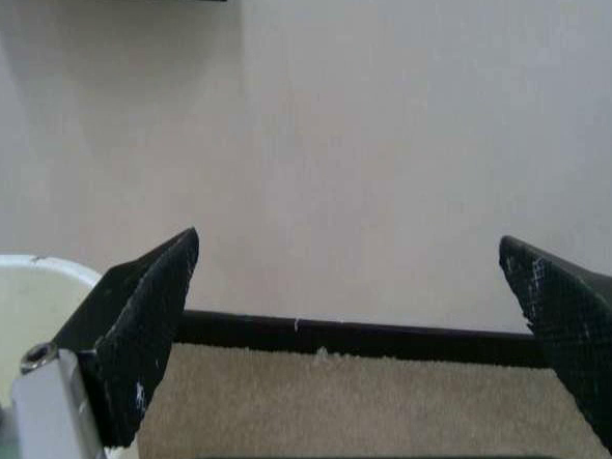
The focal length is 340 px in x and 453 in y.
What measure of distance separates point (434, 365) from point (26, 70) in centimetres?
65.9

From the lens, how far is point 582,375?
0.271 feet

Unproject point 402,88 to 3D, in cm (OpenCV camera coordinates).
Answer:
(12.0, -13.1, 41.7)

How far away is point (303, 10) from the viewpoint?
1.288ft

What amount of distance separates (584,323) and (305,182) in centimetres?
39.7

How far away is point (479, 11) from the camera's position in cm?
38.3

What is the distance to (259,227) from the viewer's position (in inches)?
19.48

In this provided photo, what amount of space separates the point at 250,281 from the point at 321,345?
140 mm

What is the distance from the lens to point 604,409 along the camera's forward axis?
77 mm

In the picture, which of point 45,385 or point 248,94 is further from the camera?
point 248,94

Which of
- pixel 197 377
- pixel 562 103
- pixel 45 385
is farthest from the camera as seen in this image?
pixel 197 377

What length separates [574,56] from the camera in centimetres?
39.5

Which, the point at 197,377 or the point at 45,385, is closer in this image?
the point at 45,385

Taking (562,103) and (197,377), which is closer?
(562,103)

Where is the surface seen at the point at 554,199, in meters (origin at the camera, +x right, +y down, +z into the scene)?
(0.343, -0.031, 0.458)

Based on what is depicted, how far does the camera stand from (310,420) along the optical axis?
1.557ft

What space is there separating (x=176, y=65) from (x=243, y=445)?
0.383m

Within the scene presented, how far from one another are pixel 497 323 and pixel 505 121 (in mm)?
249

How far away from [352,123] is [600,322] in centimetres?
37.7

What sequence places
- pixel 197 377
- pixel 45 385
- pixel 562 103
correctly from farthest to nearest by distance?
pixel 197 377 → pixel 562 103 → pixel 45 385

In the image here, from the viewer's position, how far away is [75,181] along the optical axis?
0.482m

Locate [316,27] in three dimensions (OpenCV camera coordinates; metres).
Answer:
(0.013, -0.179, 0.398)

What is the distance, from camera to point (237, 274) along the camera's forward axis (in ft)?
1.719
